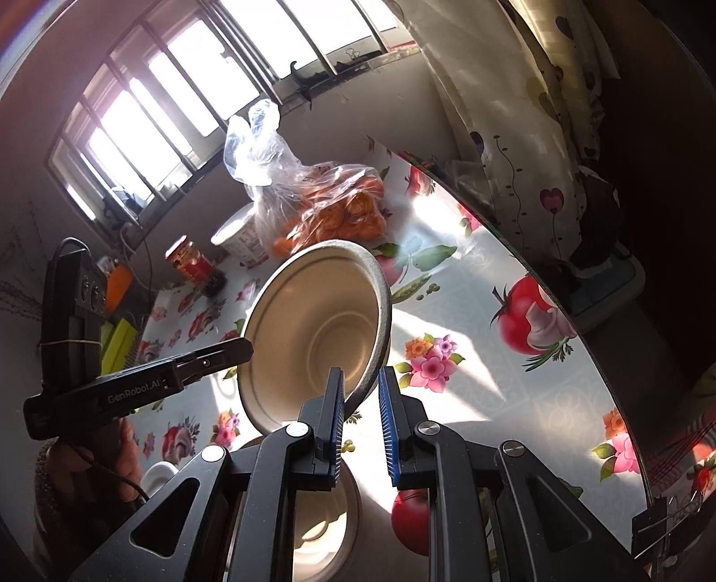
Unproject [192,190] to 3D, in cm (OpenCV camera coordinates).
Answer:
(-43.7, -30.1, 59.2)

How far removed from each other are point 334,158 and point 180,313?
1.746 feet

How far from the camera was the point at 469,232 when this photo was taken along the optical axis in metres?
0.265

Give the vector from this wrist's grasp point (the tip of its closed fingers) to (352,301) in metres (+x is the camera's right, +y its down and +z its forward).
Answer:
(-0.004, -0.039, 0.058)

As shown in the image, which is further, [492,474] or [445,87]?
[445,87]

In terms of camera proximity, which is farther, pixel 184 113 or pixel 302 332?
pixel 184 113

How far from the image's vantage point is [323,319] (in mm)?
202

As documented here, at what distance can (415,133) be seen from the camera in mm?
551

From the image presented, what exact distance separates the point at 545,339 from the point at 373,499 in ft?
0.580

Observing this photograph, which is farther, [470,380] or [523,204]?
[523,204]

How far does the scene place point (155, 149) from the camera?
0.514 metres

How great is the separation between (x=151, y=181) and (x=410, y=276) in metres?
0.765

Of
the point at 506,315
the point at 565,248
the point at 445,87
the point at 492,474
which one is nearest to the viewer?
the point at 492,474

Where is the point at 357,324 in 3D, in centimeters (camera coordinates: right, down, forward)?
(0.0, 1.4, 18.7)

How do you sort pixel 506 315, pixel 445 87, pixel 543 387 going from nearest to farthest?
pixel 543 387 → pixel 506 315 → pixel 445 87

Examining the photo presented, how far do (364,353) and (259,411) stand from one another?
0.264 feet

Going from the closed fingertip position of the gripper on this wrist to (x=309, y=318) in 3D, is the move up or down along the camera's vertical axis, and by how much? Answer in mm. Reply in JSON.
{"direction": "up", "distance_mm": 26}

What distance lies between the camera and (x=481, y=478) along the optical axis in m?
0.061

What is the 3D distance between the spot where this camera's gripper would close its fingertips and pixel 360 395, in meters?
0.008

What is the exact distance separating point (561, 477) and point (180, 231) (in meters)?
0.895

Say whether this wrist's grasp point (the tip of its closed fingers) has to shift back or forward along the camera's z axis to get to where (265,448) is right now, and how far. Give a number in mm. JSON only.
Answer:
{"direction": "back", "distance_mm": 61}

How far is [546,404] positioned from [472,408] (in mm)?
56

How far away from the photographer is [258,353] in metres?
0.195

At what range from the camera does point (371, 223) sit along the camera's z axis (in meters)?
0.352

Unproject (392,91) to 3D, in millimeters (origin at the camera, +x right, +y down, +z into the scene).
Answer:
(79, -484, 485)

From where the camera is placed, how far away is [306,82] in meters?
0.489

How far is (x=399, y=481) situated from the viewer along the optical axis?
2.57 inches
